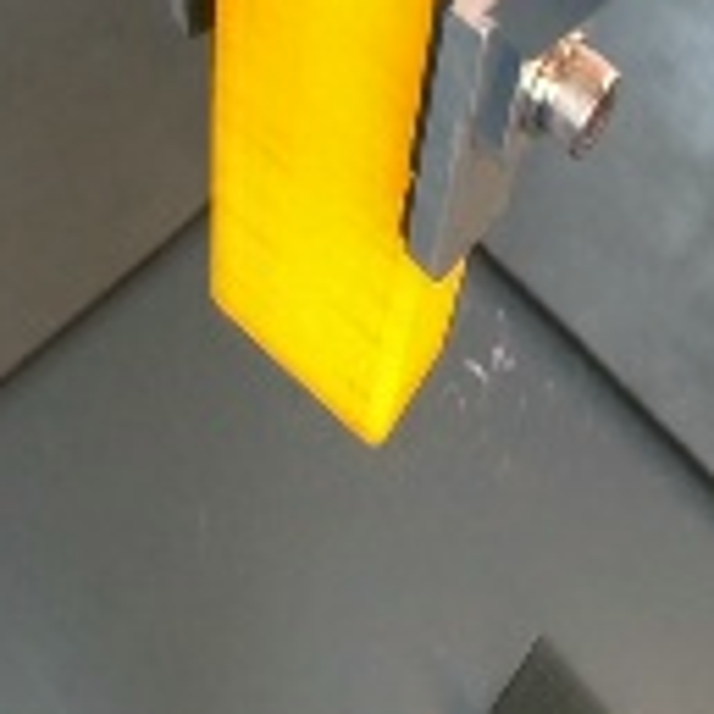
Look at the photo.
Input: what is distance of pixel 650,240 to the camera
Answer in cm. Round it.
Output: roughly 41 cm
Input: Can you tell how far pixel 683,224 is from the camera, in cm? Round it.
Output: roughly 40 cm
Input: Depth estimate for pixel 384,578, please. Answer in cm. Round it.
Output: roughly 36 cm
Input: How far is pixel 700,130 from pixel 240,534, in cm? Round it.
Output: roughly 24 cm
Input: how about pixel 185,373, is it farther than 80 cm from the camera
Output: nope
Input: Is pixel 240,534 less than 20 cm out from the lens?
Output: nope
